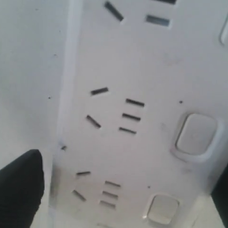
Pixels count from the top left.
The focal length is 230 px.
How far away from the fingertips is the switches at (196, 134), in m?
The switches at (196, 134) lies roughly 0.047 m from the fingertips.

